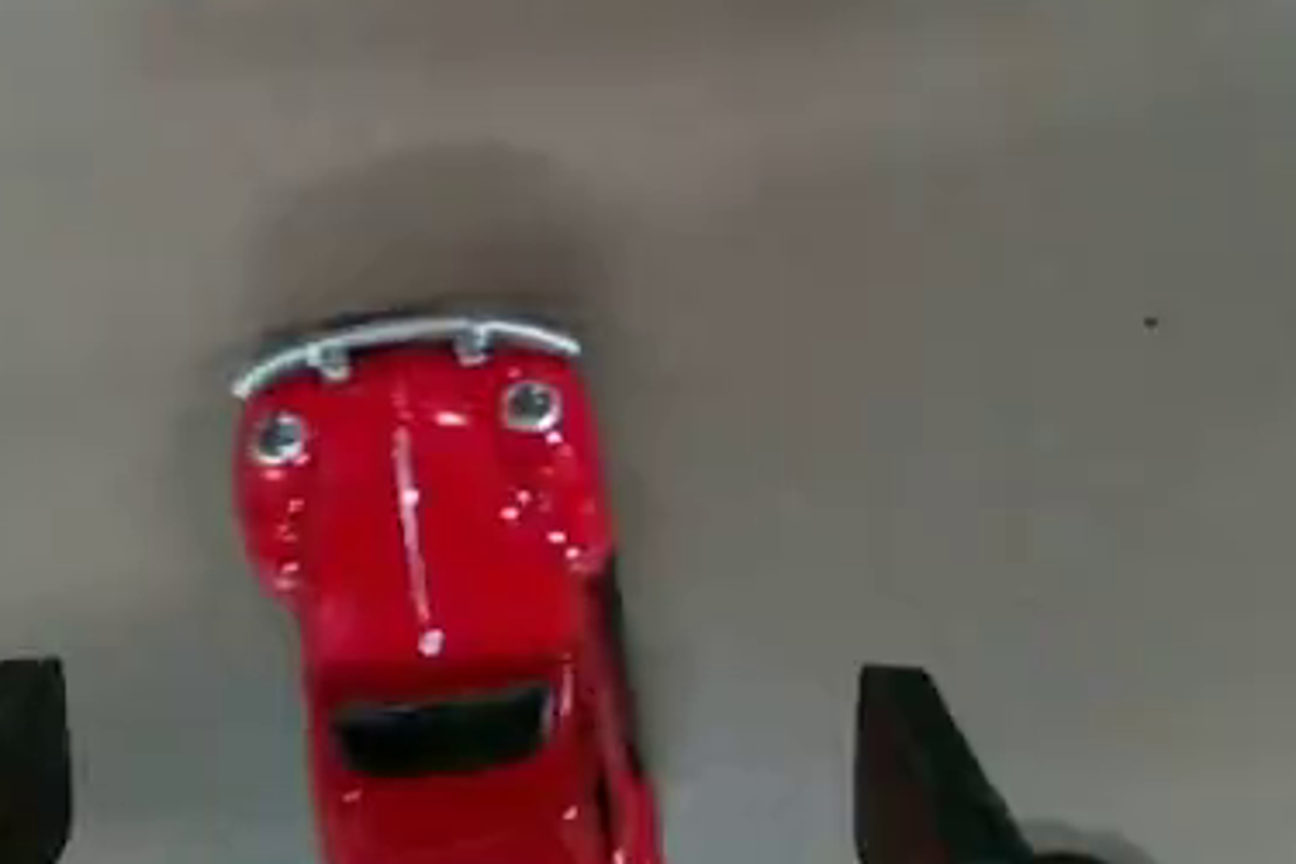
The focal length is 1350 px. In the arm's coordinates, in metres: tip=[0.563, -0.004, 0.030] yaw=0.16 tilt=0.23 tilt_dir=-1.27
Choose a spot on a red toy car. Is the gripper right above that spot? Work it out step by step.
Red toy car: pixel (444, 672)
Going straight down, the gripper lands at: (471, 677)
Offset right in the image ≈ -0.004 m
Offset up in the image ≈ 0.000 m
Image right, in the arm's axes = (cos(yaw), sin(yaw)) = (cos(0.16), sin(0.16)) = (0.987, 0.159)
Image up, in the arm's axes = (-sin(yaw), cos(yaw)) = (-0.159, 0.987)
Move = offset right × image right + offset up × image up = -0.004 × (0.987, 0.159) + 0.000 × (-0.159, 0.987) = (-0.004, -0.001) m
Goal = tip + move = (0.563, -0.004) + (-0.004, -0.001) = (0.559, -0.005) m
Distance to move = √((-0.004)² + (-0.001)²) = 0.004 m
Lined up (within 0.02 m)? 0.004 < 0.02, so yes
